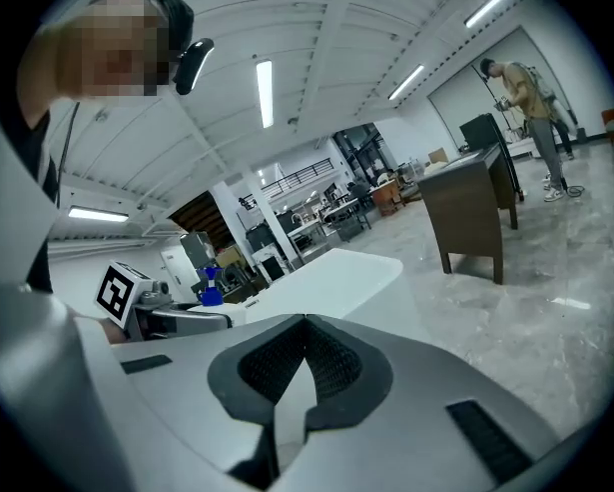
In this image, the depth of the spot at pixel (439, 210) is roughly 0.8 m.
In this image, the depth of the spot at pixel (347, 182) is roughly 5.2 m.
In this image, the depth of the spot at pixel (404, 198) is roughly 3.8 m.
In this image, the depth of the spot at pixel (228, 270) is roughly 2.8 m.
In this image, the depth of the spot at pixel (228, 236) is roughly 4.3 m.
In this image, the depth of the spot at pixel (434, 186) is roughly 0.8 m.
